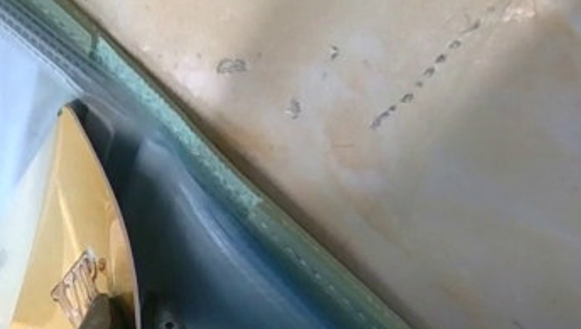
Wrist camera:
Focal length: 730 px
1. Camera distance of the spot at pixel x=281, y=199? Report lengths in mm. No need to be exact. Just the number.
125
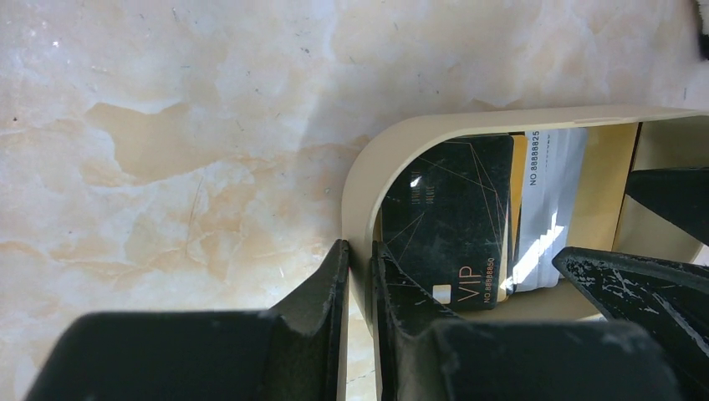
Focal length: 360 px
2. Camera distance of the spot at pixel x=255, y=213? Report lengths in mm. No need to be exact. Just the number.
151
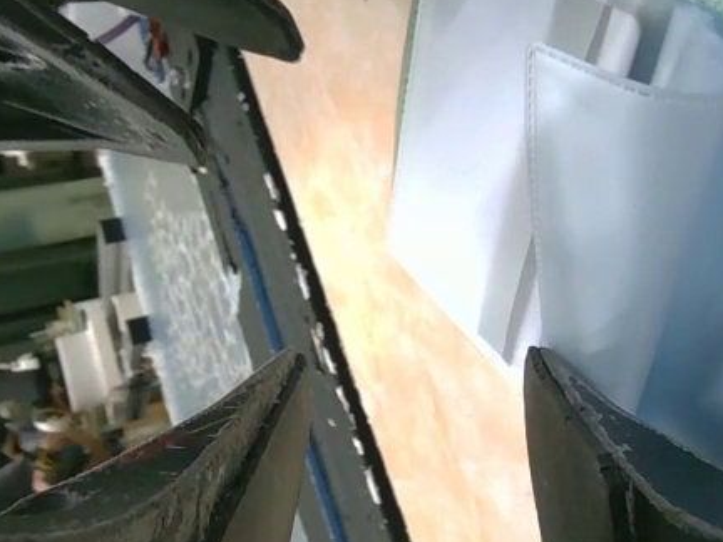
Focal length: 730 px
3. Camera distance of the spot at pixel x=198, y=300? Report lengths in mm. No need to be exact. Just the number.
529
